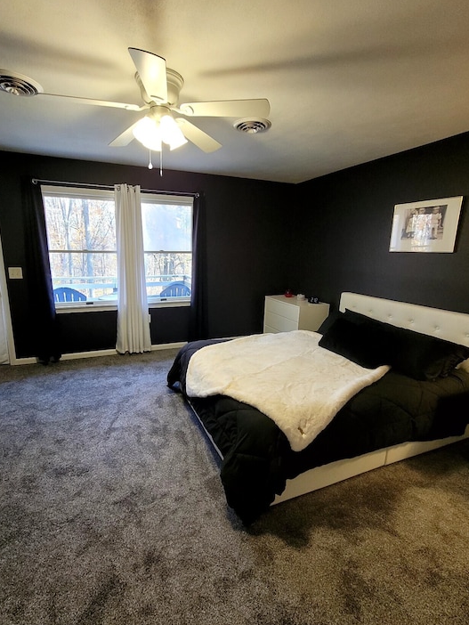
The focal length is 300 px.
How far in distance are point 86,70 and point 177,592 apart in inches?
109

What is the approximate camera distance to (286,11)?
128cm

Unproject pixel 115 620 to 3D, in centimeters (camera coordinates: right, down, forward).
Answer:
(-49, 126, 119)

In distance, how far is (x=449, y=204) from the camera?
2758mm

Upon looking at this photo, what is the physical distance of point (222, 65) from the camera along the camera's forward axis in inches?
65.1

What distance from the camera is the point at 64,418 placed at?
2.52 m

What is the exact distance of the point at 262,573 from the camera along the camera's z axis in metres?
1.41

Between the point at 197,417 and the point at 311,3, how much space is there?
2.70 metres

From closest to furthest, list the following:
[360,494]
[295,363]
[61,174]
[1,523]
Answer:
[1,523]
[360,494]
[295,363]
[61,174]

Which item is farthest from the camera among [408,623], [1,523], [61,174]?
[61,174]

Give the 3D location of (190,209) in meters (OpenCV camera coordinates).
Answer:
(-0.63, -1.45, 4.13)

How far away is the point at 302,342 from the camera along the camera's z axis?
3.09 metres

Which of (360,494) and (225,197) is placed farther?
(225,197)

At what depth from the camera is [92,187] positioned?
139 inches

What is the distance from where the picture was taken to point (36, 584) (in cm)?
129

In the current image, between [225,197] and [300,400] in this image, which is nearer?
[300,400]

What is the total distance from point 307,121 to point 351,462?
2520 mm

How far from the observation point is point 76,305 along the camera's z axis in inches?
147

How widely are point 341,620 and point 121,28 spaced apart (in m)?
2.79

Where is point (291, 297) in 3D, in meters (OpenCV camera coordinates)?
(0.86, -0.23, 4.66)

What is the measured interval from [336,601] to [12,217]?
434 centimetres

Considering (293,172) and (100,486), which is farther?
(293,172)

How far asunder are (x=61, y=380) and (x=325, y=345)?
2865 mm
